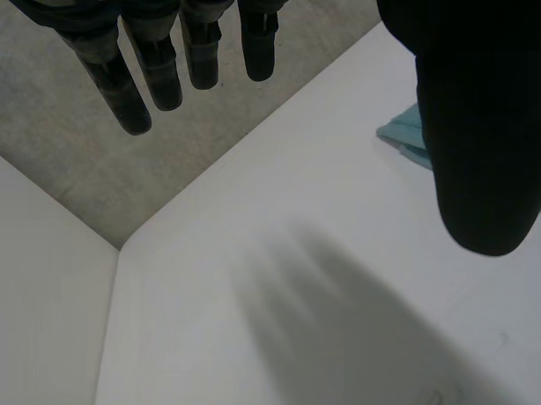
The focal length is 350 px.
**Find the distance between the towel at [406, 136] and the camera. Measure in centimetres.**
~32.2 centimetres

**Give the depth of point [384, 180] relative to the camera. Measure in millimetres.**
~302 millimetres

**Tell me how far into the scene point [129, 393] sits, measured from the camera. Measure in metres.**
~0.314 metres

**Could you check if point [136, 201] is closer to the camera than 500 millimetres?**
nope

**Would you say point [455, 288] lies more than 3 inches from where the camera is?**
yep

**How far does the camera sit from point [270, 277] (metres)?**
~0.304 metres

